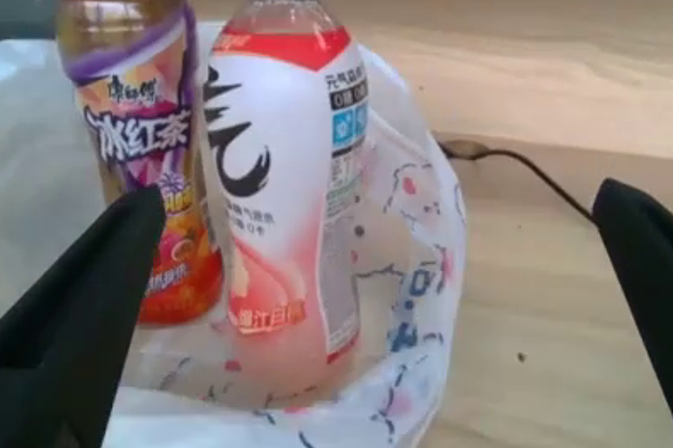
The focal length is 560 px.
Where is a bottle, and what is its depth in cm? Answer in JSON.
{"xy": [285, 89], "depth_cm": 21.0}
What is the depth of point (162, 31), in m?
0.264
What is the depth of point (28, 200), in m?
0.343
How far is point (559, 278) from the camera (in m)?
0.393
